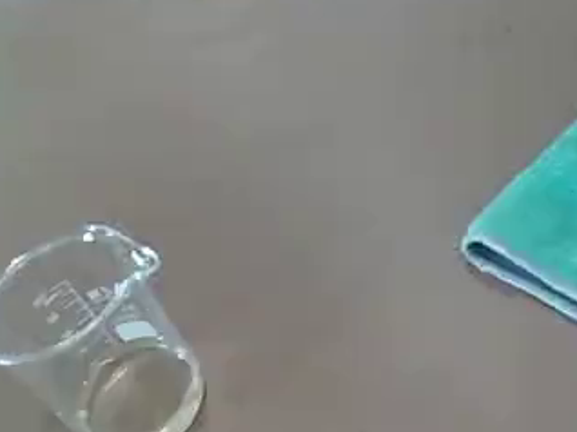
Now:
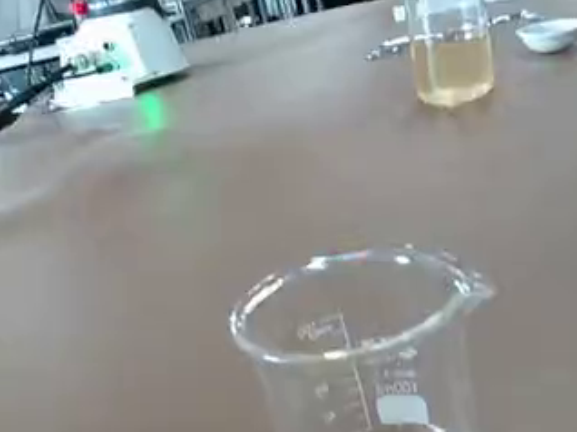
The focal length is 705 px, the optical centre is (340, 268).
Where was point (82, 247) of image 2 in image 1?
out of view
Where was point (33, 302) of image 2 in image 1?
out of view
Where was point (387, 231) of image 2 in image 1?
[134, 124]
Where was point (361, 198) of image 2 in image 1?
[110, 84]
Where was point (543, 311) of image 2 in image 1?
[256, 199]
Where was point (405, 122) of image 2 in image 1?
out of view
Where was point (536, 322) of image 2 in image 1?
[250, 211]
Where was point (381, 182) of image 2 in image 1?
[127, 61]
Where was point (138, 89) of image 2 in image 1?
out of view
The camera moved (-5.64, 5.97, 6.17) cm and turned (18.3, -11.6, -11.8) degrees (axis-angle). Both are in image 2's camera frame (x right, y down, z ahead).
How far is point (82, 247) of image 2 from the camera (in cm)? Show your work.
In image 1: out of view, so can't triangulate
Depth by eye ~ 47.4 cm
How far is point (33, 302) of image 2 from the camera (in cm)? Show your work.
In image 1: out of view, so can't triangulate
Depth by eye ~ 40.3 cm
